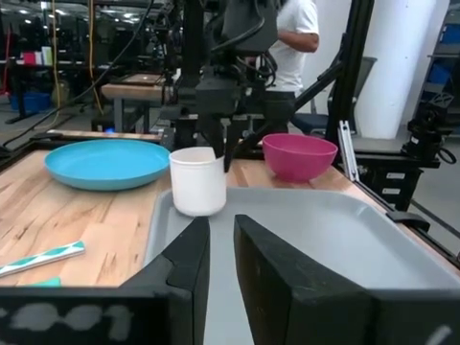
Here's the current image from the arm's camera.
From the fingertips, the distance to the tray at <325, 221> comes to 17.0 inches.
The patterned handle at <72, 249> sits 14.8 inches from the camera.
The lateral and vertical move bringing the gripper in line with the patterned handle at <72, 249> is 6.4 inches to the left and 6.2 inches down.
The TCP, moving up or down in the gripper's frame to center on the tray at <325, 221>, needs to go 7.1 inches down.
